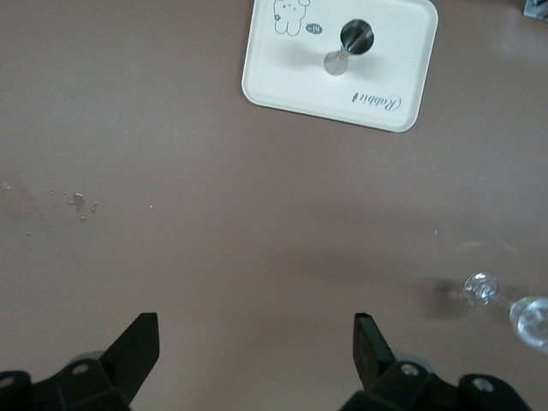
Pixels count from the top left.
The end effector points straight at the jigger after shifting 11.8 cm to the right and 27.3 cm up.
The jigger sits 44.5 cm from the camera.
